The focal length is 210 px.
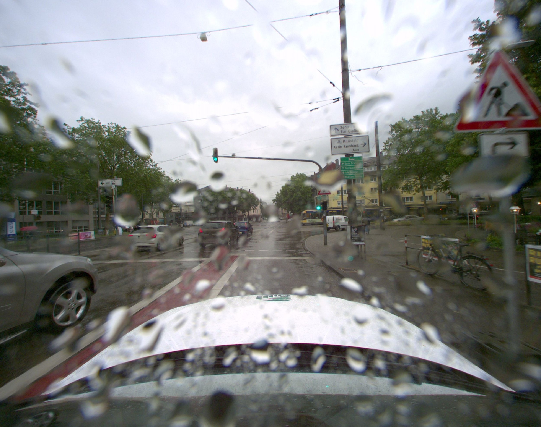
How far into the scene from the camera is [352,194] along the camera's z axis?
377 inches

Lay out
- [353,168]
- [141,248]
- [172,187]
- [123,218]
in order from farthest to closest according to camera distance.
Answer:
[172,187] → [123,218] → [141,248] → [353,168]

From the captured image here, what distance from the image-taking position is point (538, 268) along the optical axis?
344 cm

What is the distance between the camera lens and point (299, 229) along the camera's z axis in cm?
2759

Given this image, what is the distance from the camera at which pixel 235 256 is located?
9039 mm

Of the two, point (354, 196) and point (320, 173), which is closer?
point (354, 196)

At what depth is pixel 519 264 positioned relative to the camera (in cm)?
366

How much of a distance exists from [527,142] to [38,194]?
65.8 metres

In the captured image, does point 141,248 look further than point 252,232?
No

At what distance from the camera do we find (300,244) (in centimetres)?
1333

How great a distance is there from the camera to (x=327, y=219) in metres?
25.1

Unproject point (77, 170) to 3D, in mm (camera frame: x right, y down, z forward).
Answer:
(-28907, -6388, 31625)

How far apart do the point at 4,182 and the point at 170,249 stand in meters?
34.5

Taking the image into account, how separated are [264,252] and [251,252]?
2.14 feet

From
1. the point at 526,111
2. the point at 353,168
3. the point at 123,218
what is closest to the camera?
the point at 526,111

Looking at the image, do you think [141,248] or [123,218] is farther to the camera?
[123,218]

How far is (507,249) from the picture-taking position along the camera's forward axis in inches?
413

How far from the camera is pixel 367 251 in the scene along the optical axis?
985 centimetres

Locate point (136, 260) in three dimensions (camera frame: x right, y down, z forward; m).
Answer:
(-6.87, 2.38, 10.79)

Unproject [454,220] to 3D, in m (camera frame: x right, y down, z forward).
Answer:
(25.58, 0.91, 29.20)

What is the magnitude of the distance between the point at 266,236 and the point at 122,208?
36.0ft

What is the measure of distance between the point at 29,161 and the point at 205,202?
48896 mm

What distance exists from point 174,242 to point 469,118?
14.1m
